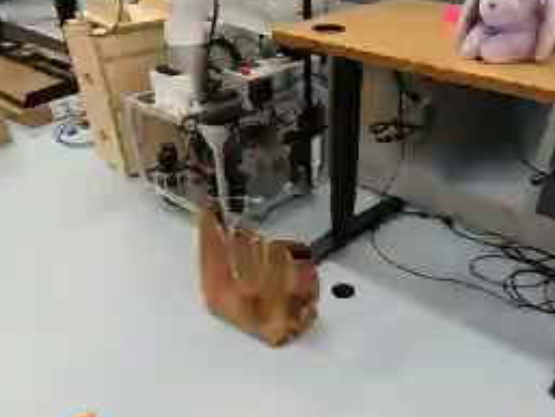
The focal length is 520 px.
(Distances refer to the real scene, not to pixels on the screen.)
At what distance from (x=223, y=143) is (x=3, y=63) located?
7.602 feet

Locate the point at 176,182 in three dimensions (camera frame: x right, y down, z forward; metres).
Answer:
(-0.383, -0.083, 2.047)

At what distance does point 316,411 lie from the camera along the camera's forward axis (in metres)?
1.170

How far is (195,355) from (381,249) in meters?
0.759

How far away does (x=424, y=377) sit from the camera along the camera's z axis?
1.253 meters

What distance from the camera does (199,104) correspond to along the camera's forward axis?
5.811ft

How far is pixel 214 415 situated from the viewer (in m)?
1.179

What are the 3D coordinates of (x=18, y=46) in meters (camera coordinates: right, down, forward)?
(-1.629, -0.978, 3.650)

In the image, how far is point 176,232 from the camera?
1924 mm

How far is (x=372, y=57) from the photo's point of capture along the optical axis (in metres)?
1.221

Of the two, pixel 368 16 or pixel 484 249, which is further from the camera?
pixel 484 249

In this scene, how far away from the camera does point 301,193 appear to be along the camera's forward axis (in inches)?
80.66

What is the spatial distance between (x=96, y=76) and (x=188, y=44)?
2.014 ft

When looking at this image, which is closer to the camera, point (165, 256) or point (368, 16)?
point (368, 16)

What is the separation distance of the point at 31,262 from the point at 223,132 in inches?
30.87

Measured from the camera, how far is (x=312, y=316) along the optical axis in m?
1.423

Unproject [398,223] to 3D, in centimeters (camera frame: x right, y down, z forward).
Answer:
(44.8, 6.2, 193.4)

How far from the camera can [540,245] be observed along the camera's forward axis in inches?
67.81

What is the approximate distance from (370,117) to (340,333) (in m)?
0.816

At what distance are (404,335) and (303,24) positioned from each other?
86.6 cm
